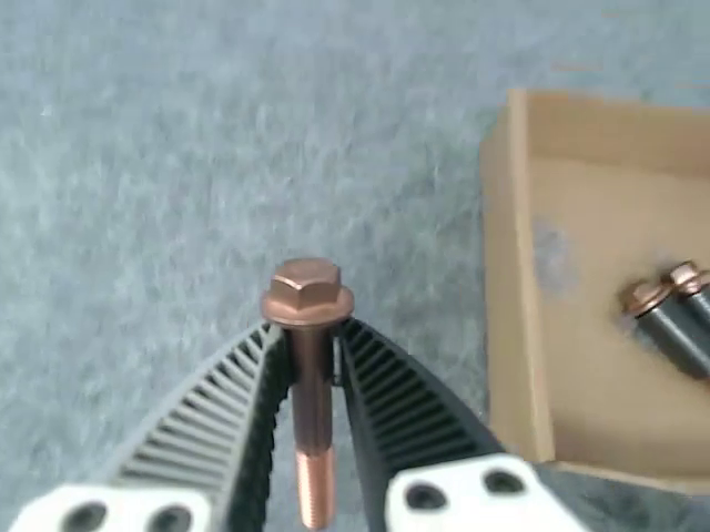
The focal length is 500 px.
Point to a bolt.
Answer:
[310,303]

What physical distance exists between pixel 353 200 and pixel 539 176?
82 millimetres

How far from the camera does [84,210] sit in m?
0.208

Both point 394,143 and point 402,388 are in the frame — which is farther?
point 394,143

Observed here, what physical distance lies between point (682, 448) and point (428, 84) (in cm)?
18.2

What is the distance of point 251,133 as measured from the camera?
222 millimetres

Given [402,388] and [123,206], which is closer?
[402,388]

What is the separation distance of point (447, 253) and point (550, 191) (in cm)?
5.4

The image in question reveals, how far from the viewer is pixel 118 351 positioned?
7.47 inches

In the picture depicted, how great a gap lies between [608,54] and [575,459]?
19.1cm

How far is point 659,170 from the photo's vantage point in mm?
219

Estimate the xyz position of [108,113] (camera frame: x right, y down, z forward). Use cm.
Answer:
(-11.0, -6.9, 22.3)

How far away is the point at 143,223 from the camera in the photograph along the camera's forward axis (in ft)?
0.679

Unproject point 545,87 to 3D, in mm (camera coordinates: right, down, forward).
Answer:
(90, -86, 237)

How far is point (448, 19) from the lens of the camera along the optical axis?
0.246m

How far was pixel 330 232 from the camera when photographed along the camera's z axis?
0.684ft

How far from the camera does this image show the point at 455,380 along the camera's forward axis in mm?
191

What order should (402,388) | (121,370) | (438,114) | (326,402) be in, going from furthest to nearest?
(438,114)
(121,370)
(326,402)
(402,388)
